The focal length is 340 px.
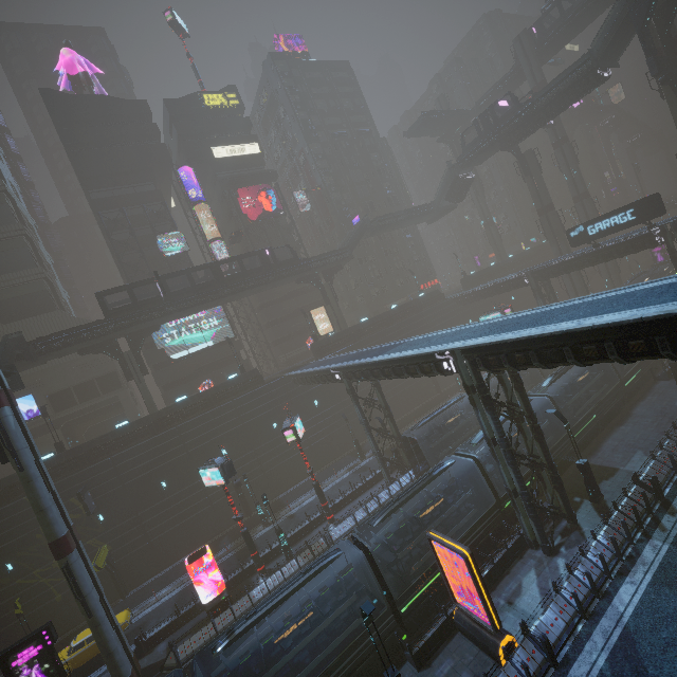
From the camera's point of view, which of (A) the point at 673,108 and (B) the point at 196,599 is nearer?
(B) the point at 196,599

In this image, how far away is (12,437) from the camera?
61.2 feet

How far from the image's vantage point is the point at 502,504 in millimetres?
19766

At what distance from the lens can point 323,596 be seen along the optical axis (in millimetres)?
16406

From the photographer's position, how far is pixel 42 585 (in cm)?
2842

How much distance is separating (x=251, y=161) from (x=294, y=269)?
2443 cm

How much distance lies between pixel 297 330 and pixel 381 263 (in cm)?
2081

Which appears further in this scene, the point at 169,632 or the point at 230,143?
the point at 230,143

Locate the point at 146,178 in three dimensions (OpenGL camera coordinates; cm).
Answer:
(-2703, 2256, -4766)

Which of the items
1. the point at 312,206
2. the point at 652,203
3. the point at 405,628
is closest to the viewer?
the point at 405,628

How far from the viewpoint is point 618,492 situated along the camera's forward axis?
64.0ft

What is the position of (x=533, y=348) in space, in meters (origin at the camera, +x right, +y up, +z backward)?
(7.93, -0.41, -13.76)

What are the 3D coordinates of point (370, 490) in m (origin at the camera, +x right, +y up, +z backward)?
(2.95, -13.89, -30.98)

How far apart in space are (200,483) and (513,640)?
2998 cm

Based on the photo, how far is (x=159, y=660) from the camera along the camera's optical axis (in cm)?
2136

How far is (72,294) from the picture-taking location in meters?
64.9

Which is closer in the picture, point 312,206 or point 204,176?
point 204,176

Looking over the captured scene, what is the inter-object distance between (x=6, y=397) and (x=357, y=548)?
840 inches

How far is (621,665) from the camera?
12117mm

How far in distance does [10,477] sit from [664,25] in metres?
73.3

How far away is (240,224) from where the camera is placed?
5269cm

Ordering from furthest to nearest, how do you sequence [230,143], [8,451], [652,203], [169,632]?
[230,143] > [652,203] > [169,632] > [8,451]

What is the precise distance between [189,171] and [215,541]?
51542 millimetres
